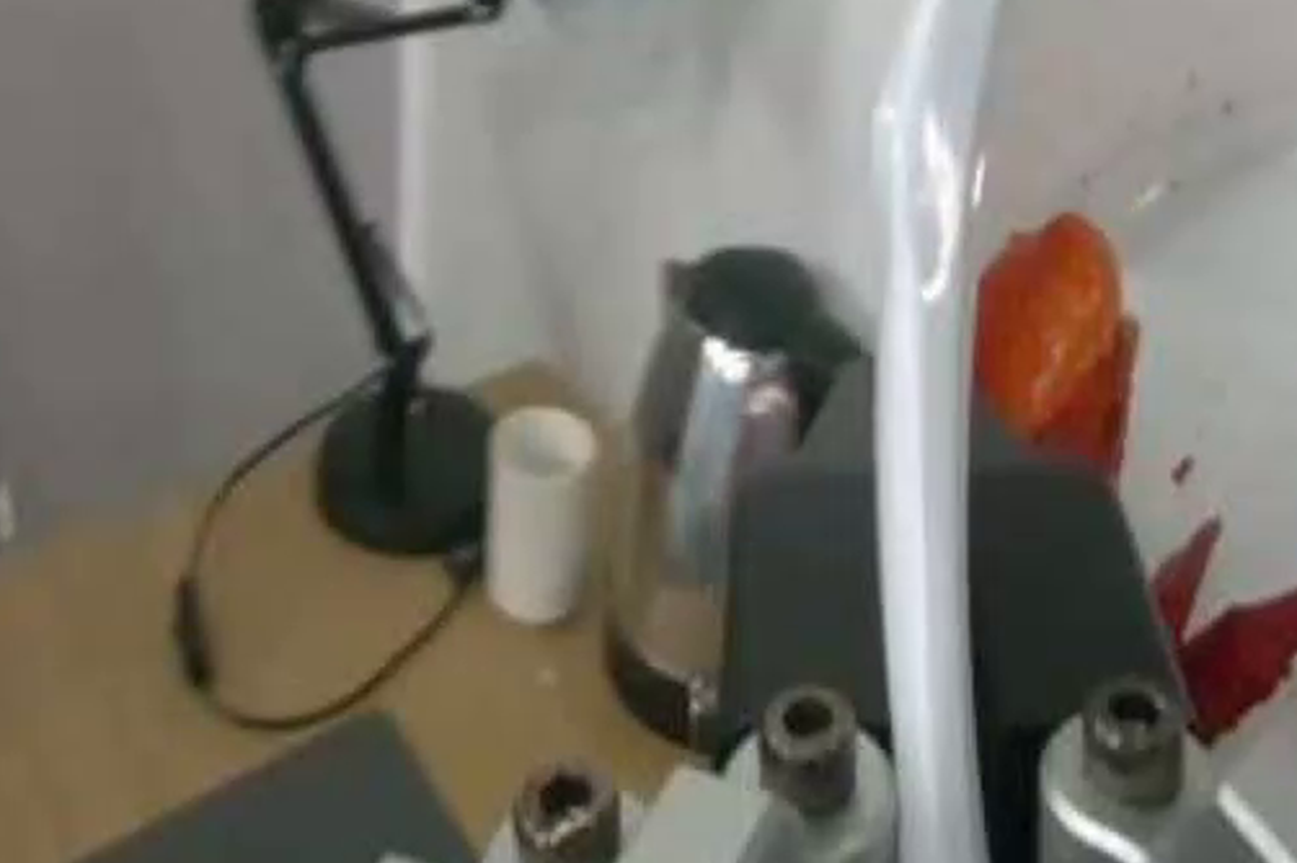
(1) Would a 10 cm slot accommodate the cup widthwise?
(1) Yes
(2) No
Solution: (1) Yes
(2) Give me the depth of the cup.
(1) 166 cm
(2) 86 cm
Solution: (2) 86 cm
